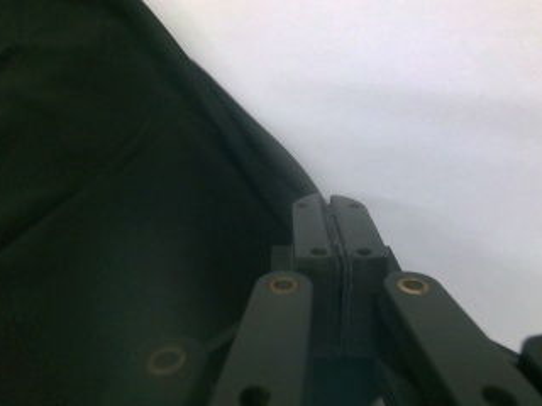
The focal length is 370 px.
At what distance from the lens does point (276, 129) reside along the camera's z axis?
0.456 ft

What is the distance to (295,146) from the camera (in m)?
0.135

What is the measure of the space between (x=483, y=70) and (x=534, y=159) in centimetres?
4.3

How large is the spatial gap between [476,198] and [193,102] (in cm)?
12.1

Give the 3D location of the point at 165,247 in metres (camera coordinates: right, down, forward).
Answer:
(-0.038, 0.016, 0.134)

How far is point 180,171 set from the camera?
6.01 inches

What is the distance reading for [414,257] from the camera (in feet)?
0.366

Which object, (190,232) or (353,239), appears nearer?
(353,239)

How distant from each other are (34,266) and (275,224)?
0.090 metres

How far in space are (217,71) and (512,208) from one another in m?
0.126

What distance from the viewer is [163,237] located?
137mm

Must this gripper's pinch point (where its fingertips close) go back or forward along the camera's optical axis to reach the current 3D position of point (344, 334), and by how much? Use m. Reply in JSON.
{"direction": "back", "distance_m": 0.034}

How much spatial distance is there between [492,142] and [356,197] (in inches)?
2.04

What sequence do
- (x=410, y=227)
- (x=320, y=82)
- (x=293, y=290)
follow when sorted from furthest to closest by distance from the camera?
(x=320, y=82) → (x=410, y=227) → (x=293, y=290)

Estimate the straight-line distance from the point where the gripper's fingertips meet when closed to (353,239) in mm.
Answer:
31

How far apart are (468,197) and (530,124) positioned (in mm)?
39

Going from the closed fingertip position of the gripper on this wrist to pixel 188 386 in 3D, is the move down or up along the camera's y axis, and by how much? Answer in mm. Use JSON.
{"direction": "down", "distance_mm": 19}

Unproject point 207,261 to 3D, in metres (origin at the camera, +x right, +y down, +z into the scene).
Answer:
(-0.021, 0.020, 0.127)

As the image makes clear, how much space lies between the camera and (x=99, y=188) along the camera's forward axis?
15.8 centimetres

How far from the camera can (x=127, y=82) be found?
0.590 ft

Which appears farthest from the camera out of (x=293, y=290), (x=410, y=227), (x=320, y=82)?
(x=320, y=82)

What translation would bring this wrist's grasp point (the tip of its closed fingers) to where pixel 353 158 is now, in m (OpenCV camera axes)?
(0.014, -0.023, 0.019)

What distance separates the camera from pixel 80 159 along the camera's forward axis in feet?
0.554

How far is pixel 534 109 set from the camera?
0.127m

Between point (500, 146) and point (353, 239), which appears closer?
point (353, 239)

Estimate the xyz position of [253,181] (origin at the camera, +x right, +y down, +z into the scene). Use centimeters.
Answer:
(-0.6, -0.8, 13.7)

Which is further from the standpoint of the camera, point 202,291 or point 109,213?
point 109,213
